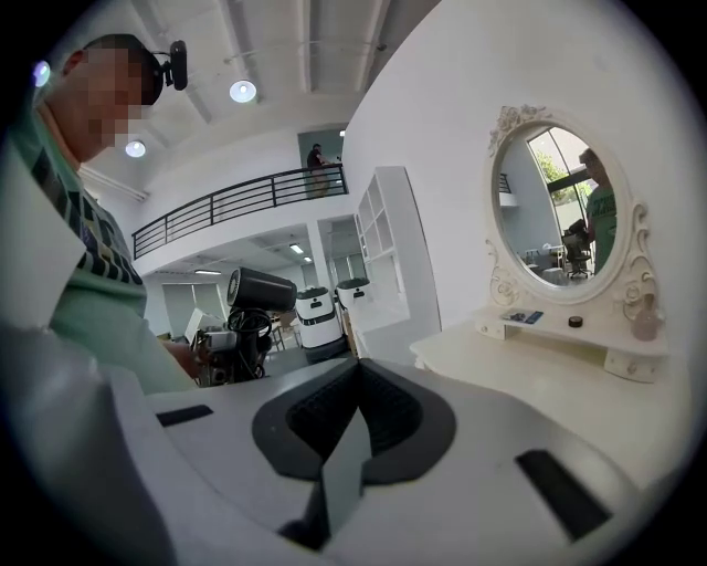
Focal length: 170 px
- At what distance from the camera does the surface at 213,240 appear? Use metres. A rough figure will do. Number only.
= 3.0
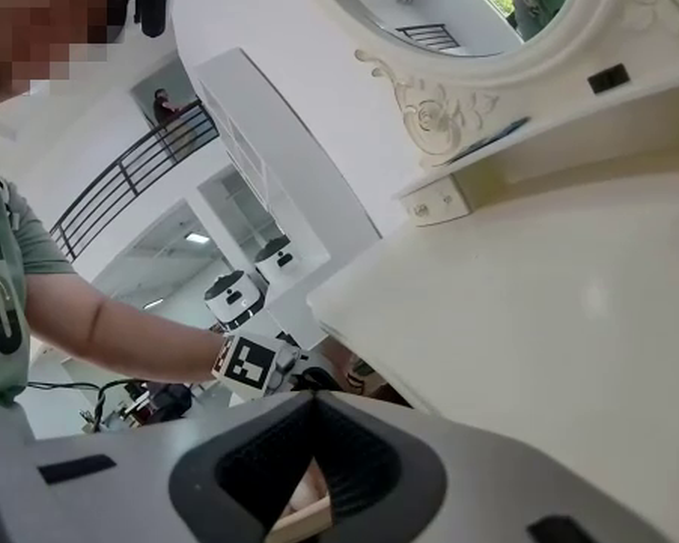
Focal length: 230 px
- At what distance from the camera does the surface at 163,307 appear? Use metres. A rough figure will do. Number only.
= 5.1
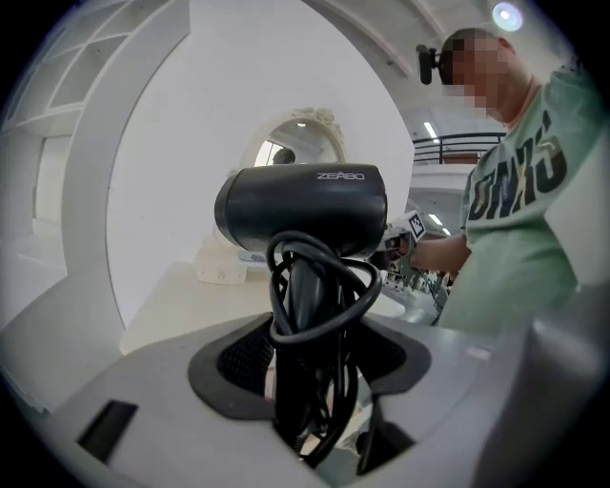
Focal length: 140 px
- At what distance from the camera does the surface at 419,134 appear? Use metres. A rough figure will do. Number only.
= 3.4
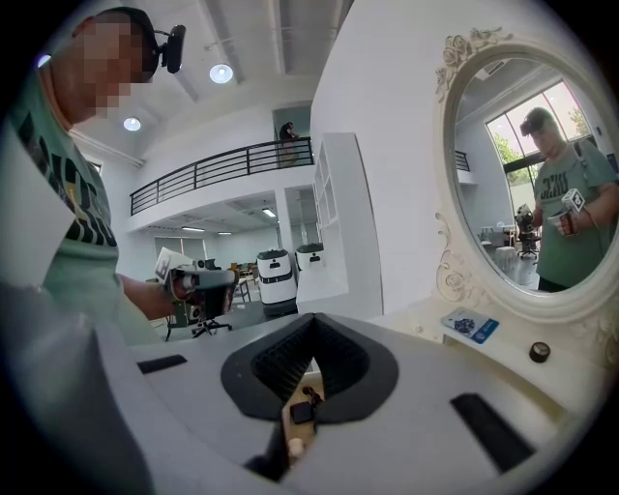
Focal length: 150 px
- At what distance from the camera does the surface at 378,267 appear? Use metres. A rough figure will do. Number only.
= 1.0
